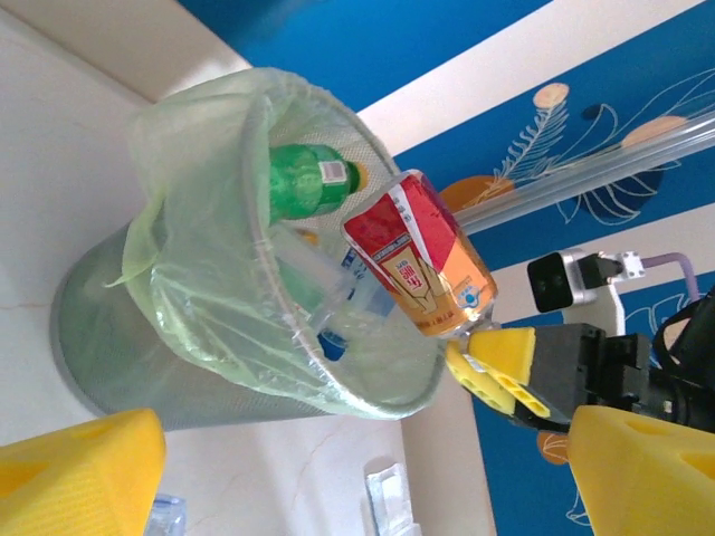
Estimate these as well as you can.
If I put my fingers on the left side of the green plastic bottle near <307, 180>, from the camera's view, are they between the green plastic bottle near <307, 180> and the thin plastic liner? Answer: yes
If the thin plastic liner is tapped gently on its right side as the camera sees it, so it shifts a bit, are the green plastic bottle near <307, 180> and the thin plastic liner further apart or closer together afterwards? Answer: further apart
